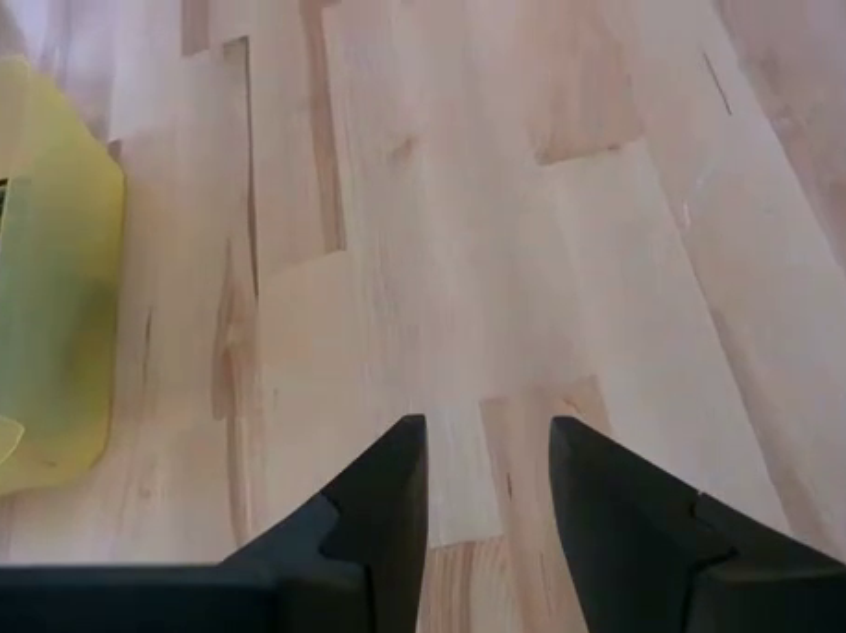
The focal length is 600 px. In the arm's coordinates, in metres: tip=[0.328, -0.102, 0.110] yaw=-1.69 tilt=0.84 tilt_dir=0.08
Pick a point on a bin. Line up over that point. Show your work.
Bin: pixel (43, 277)
Going straight down, the gripper lands at: (534, 530)
Offset right in the image ≈ -0.184 m
Offset up in the image ≈ 0.097 m
Image right, in the arm's axes = (cos(yaw), sin(yaw)) = (cos(-1.69), sin(-1.69)) = (-0.119, -0.993)
Image up, in the arm's axes = (-sin(yaw), cos(yaw)) = (0.993, -0.119)
Move = offset right · image right + offset up · image up = -0.184 · (-0.119, -0.993) + 0.097 · (0.993, -0.119) = (0.118, 0.171) m
Target = tip + move = (0.328, -0.102) + (0.118, 0.171) = (0.446, 0.069) m
Length of the move = √(0.118² + 0.171²) = 0.208 m
Lined up to begin with (within 0.02 m)? 0.208 ≥ 0.02, so no
